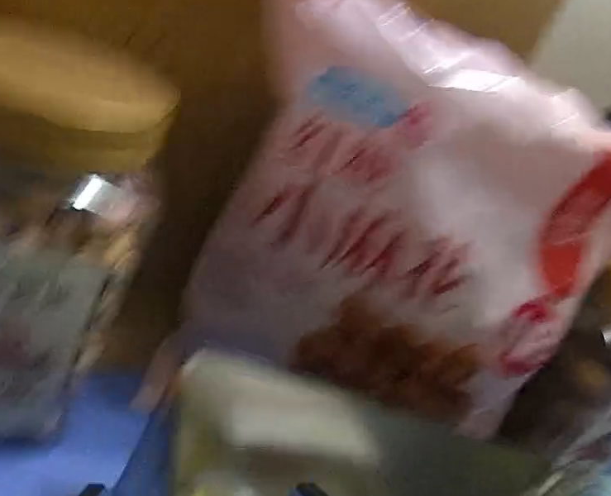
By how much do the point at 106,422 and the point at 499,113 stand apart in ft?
0.780

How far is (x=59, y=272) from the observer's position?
0.200 metres

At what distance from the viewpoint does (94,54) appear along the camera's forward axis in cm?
24.2

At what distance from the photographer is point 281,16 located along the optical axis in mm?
250

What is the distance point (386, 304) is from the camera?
0.281 metres

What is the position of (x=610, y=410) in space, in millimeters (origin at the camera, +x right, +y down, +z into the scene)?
(198, 93, 348)

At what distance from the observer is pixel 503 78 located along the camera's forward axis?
0.918ft

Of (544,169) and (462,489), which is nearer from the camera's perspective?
(462,489)

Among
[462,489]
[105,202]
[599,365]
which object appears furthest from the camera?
[599,365]

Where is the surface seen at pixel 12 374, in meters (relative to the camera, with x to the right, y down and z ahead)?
(-0.111, 0.047, 0.212)

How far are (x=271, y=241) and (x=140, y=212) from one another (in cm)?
7.0

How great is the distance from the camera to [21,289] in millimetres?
195

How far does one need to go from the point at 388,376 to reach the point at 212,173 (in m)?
0.130

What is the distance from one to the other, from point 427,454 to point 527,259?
0.377 feet

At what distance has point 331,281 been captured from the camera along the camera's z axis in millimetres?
276

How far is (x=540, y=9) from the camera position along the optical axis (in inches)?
12.31

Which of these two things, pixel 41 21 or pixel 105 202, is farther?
pixel 41 21

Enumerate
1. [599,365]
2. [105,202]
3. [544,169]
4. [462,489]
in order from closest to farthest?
[105,202] → [462,489] → [544,169] → [599,365]

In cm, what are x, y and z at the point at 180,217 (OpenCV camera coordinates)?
(-6.1, -1.6, 30.0)

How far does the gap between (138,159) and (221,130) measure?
0.079 metres

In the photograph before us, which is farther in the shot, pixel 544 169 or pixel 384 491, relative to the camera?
pixel 544 169

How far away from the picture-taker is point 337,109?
0.253 meters

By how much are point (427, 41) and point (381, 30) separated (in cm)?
2.4
